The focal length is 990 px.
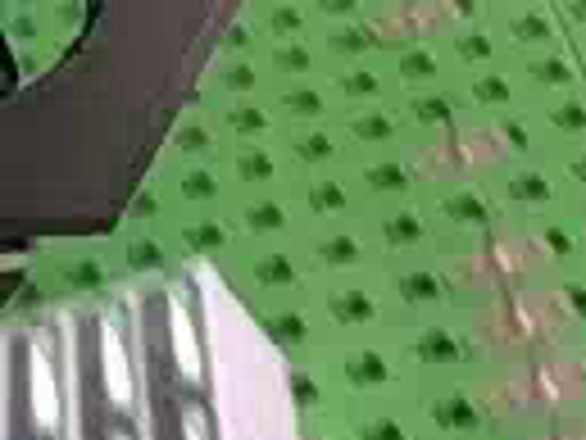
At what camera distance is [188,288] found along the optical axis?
1.918ft

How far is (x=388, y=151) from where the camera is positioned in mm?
771

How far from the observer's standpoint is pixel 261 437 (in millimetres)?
581

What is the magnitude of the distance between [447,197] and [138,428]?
30.4 cm

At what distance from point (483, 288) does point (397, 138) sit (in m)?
0.153

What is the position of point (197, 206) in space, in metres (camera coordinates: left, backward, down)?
(0.073, -0.801, -0.012)

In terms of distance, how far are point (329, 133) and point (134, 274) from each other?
0.188m

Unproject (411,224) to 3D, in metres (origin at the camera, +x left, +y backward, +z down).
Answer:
(-0.092, -0.746, 0.003)

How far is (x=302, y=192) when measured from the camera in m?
0.776

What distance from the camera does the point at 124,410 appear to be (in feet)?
1.790

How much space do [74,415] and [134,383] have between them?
0.113 feet

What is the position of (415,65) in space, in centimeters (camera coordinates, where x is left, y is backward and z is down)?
(-10.5, -81.8, -13.1)

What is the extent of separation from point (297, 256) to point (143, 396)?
228 millimetres

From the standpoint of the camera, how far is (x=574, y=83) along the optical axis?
751mm

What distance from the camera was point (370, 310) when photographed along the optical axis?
2.356 feet

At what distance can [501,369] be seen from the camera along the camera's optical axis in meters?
0.653

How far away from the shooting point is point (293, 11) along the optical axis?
34.82 inches
